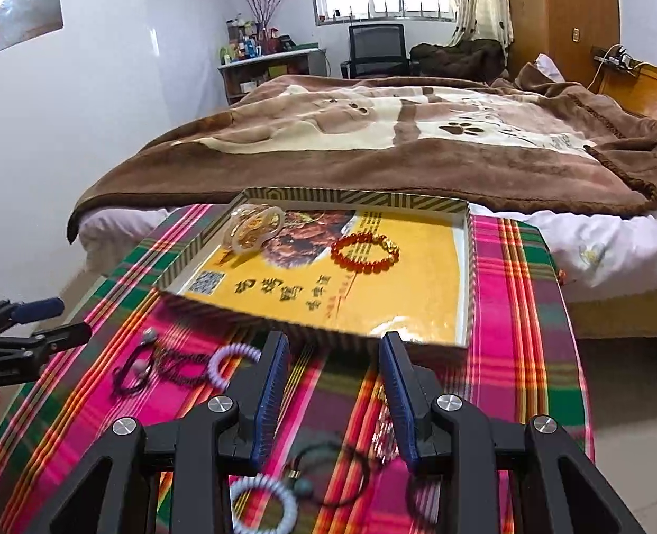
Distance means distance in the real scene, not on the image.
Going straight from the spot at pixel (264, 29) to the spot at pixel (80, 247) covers 2.163 metres.
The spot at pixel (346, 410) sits 0.238 metres from the camera.
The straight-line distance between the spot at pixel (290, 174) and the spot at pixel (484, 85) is 1.476 metres.
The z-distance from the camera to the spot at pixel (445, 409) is 0.073 metres.
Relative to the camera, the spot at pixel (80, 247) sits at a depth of 1.204 metres.
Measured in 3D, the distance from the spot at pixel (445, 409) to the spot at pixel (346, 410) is 0.182 metres.
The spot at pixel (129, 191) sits 0.636 metres from the camera.
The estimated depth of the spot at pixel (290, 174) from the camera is 0.676 metres.
